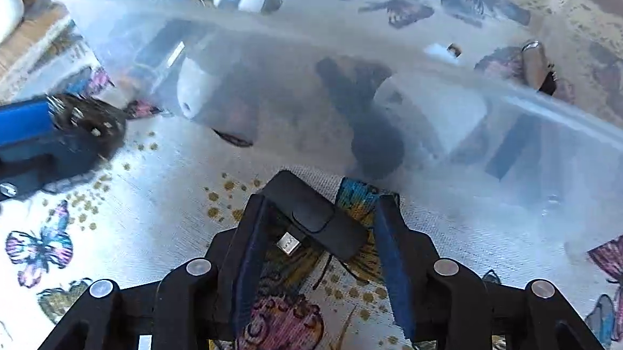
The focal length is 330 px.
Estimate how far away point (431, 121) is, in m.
0.084
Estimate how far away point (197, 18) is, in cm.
8.3
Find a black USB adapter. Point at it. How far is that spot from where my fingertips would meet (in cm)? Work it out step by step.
Where the fingertips would meet: pixel (322, 217), depth ≈ 12.9 cm
Black USB adapter: pixel (315, 215), depth ≈ 11.3 cm
Forward = object depth − fingertip depth = 11.3 − 12.9 = -1.6 cm
Right of the fingertips ≈ -0.3 cm
Down from the fingertips ≈ -0.5 cm
Straight-line distance = √(forward² + right² + down²) = √((-1.6)² + (-0.3)² + (-0.5)²) = 1.7 cm
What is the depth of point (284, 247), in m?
0.116
